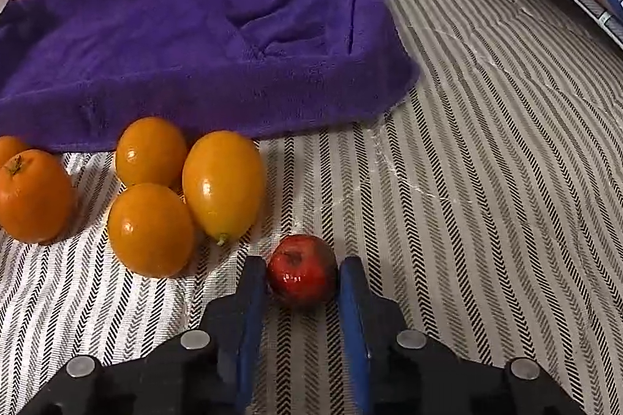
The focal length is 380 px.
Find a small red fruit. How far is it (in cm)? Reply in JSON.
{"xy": [303, 262], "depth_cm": 11.4}
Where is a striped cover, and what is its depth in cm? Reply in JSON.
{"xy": [535, 207], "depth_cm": 13.6}
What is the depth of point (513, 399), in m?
0.056
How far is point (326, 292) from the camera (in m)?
0.115
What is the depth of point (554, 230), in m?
0.128
